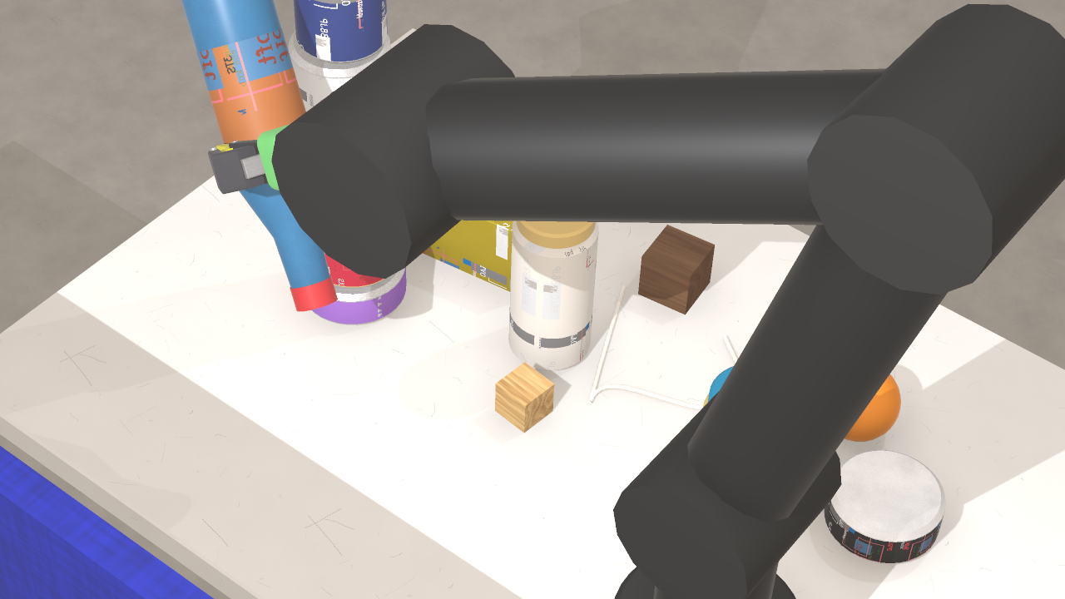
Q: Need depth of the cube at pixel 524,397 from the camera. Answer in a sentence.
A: The depth is 150cm.
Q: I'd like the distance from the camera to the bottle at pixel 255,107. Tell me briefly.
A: Approximately 133cm.
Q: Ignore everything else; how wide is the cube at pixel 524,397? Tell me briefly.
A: About 5cm across.
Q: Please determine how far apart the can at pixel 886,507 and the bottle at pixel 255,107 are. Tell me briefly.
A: Approximately 53cm.
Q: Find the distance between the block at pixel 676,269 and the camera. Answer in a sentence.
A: It's roughly 159cm from the lens.
